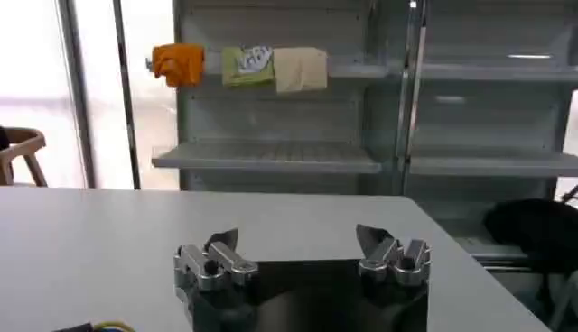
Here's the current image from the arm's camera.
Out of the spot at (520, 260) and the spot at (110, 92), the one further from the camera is the spot at (110, 92).
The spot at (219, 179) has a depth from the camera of 1.5m.
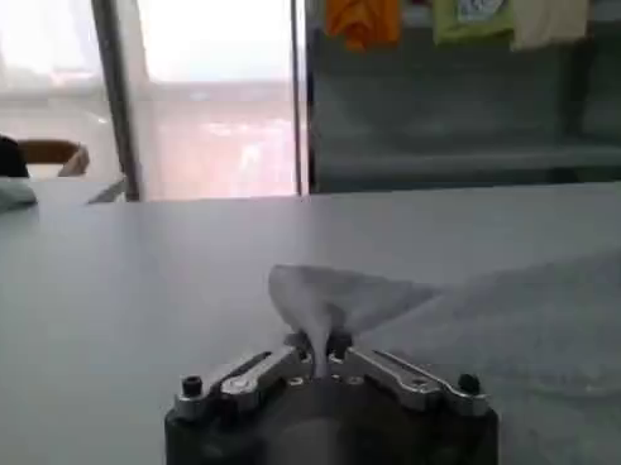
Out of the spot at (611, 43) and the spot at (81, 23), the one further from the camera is the spot at (81, 23).
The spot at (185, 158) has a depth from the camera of 1.7m.
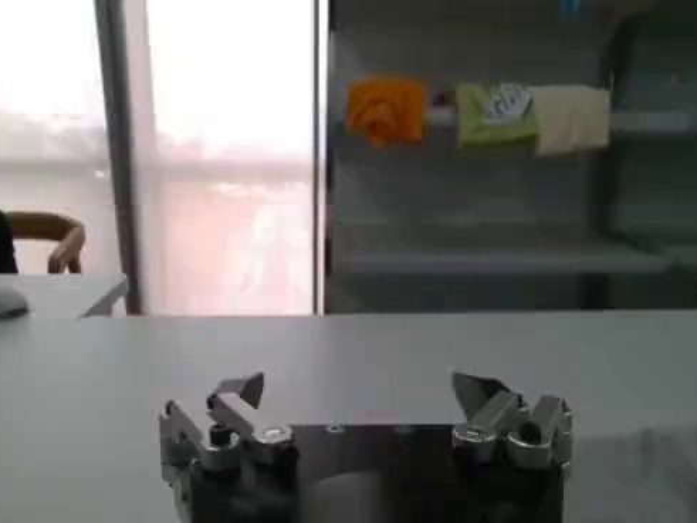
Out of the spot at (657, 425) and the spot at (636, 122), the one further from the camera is the spot at (636, 122).
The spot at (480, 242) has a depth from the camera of 1.4m.
